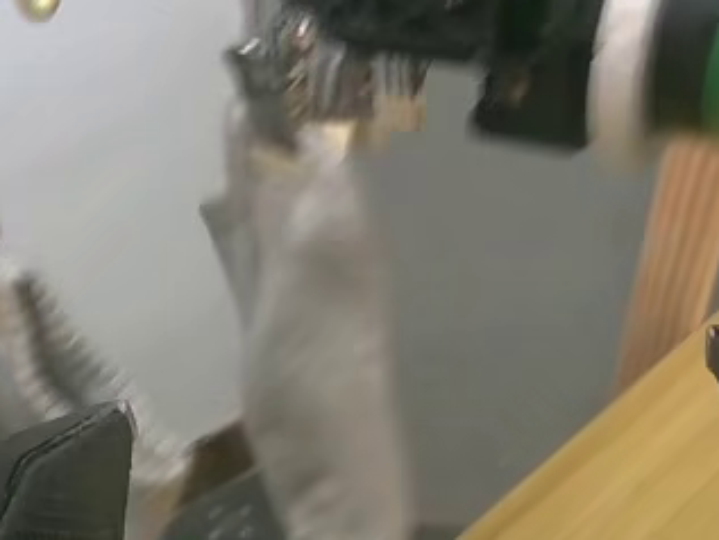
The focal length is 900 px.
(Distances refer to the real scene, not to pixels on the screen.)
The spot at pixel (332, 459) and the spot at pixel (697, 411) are 9 inches apart.
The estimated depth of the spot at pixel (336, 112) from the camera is 10 inches.
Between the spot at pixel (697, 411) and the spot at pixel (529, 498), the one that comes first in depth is the spot at pixel (529, 498).
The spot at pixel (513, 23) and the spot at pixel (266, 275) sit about 5 inches from each other.
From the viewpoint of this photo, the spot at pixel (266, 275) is 12 inches away.
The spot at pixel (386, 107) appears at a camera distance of 10 inches.
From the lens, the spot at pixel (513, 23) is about 9 inches away.
